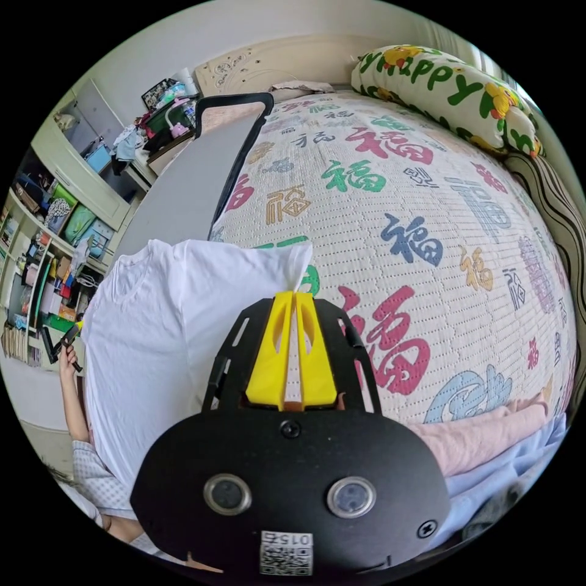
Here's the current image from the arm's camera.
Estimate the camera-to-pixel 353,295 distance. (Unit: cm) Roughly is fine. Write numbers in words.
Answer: Twenty centimetres
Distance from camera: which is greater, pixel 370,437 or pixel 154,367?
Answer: Pixel 154,367
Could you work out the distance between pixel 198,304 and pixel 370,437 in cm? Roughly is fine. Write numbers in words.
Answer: Twenty-seven centimetres
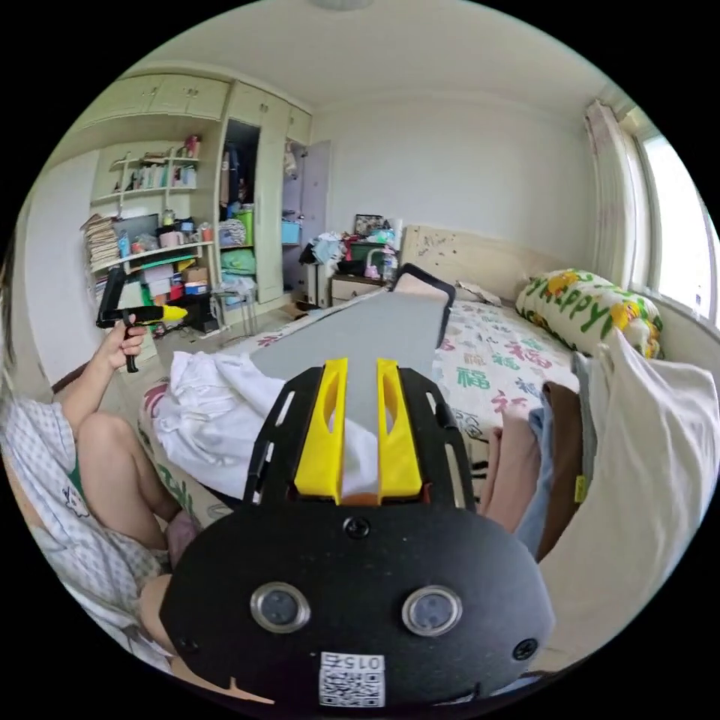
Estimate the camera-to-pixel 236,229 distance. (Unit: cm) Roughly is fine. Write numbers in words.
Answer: One hundred eighty-five centimetres
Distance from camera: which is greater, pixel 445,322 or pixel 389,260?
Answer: Pixel 389,260
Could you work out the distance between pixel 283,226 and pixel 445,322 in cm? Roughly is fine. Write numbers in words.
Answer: Two hundred fifty-seven centimetres
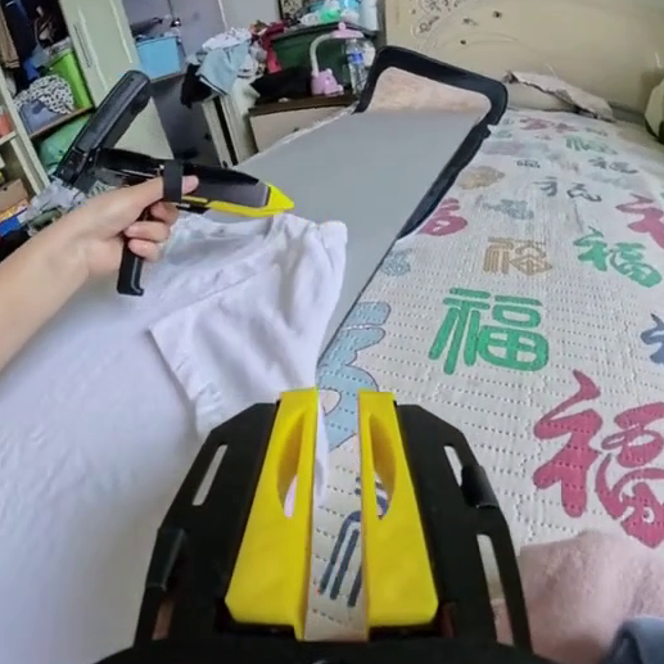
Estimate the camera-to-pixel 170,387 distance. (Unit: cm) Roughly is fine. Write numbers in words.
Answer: Thirty-one centimetres
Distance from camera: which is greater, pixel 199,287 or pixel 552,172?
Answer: Pixel 552,172
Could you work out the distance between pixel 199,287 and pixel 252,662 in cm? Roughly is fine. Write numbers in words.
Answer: Forty-three centimetres
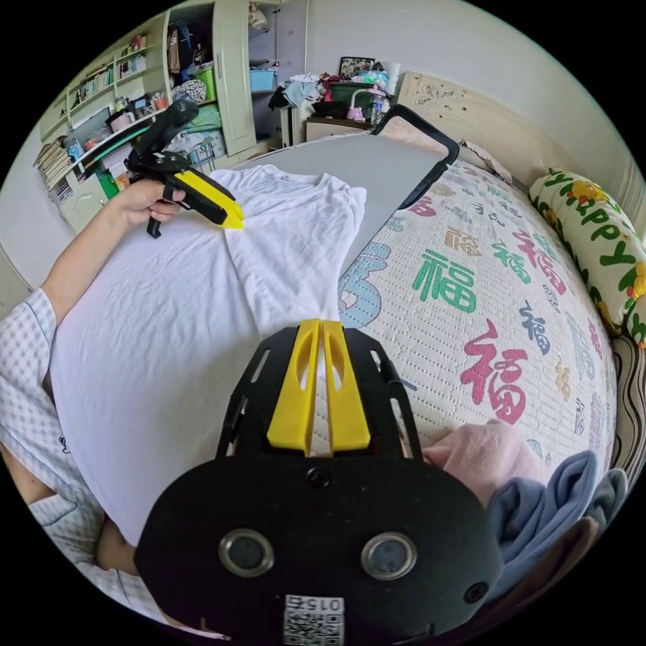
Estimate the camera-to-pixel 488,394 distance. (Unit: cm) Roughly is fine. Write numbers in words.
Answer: Eighteen centimetres
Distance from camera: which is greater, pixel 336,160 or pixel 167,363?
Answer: Pixel 336,160
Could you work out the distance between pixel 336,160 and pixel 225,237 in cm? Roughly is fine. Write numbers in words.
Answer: Forty-seven centimetres
